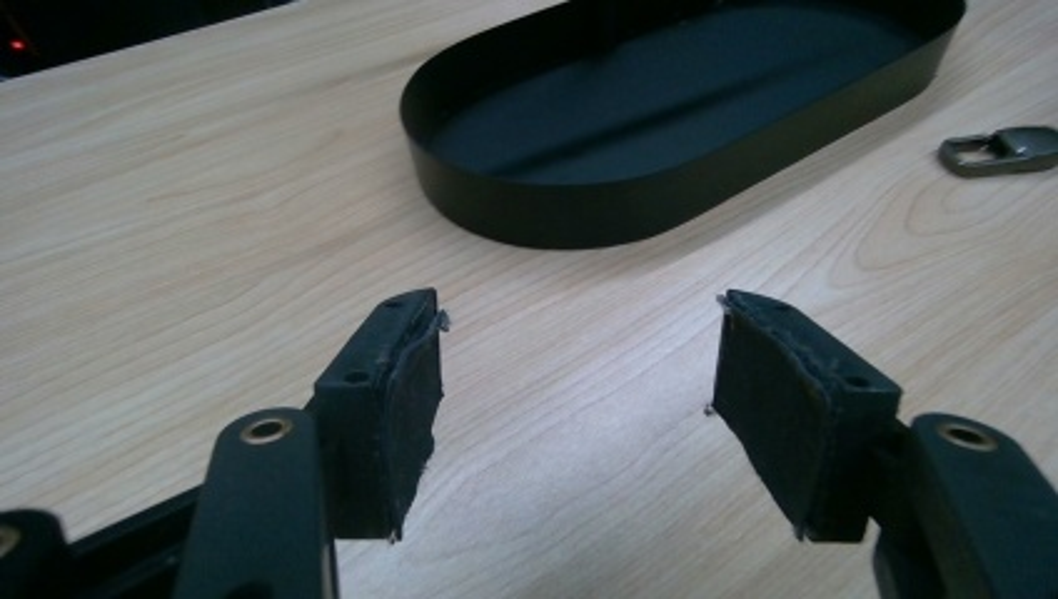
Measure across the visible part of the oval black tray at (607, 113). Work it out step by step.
Actual size ~ 20.8 cm
Opposite edges: (405, 123), (864, 123)
Apparent size = 864 - 405 = 459 px
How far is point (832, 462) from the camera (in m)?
0.071
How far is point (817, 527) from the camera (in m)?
0.074
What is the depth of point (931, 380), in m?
0.158
